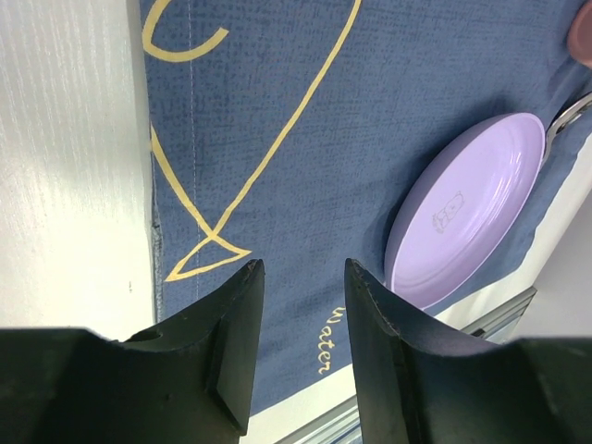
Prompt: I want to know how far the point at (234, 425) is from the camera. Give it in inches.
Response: approximately 3.6in

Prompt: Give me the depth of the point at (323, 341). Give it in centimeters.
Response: approximately 32.3cm

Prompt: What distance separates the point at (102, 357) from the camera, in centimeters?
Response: approximately 3.9cm

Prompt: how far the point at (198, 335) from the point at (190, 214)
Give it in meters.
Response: approximately 0.116m

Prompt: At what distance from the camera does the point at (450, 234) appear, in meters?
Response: approximately 0.366m

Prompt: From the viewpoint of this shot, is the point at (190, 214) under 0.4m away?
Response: yes

